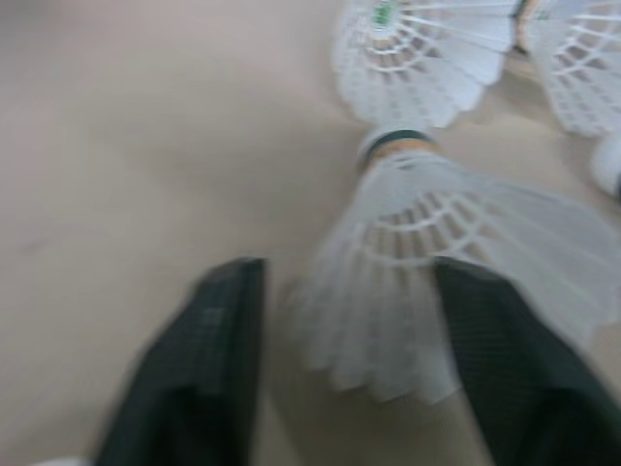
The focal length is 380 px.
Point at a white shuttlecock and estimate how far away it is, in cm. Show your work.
Position in the image: (417, 62)
Edges: (334, 64), (502, 64)
Size in the image = 502 - 334 = 168 px
Real size ≈ 6.9 cm
Distance from the camera = focal length * real size / size in the image = 380 * 6.9 / 168 = 15.6 cm
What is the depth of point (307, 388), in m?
0.086
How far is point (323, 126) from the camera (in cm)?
14.7
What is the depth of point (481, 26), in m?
0.137
